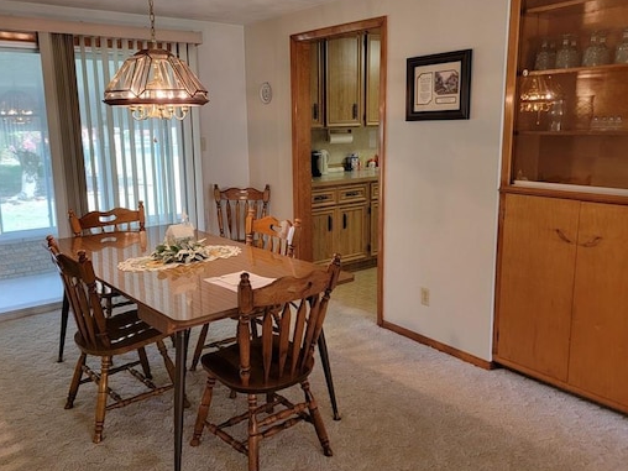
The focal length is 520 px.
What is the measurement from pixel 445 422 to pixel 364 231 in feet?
9.06

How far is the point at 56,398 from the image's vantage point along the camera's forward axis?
2751 mm

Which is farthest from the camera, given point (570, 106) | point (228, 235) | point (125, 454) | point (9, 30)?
point (228, 235)

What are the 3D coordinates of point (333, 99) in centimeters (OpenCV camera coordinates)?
(18, -128, 486)

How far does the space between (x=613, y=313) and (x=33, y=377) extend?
3.12m

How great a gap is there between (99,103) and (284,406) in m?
2.81

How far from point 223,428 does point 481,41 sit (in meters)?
2.40

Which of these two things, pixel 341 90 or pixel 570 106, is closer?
pixel 570 106

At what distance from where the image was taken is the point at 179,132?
4.36 metres

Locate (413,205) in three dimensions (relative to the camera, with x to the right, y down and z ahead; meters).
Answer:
(0.64, -0.19, 3.41)

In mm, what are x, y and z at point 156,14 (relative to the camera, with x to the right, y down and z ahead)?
(-1252, -1759, 4003)

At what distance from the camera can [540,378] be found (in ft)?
9.62

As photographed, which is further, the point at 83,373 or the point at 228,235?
the point at 228,235

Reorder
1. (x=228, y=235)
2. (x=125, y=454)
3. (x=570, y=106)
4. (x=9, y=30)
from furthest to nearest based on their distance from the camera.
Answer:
(x=228, y=235)
(x=9, y=30)
(x=570, y=106)
(x=125, y=454)

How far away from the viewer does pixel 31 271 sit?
4.50 meters

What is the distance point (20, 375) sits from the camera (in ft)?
9.84

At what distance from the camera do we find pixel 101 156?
3964mm

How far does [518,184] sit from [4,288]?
412 centimetres

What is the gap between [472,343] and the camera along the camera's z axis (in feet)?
10.5

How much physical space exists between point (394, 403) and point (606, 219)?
4.47 feet

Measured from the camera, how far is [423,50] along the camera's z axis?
319 centimetres

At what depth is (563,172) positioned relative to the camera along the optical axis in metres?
2.84
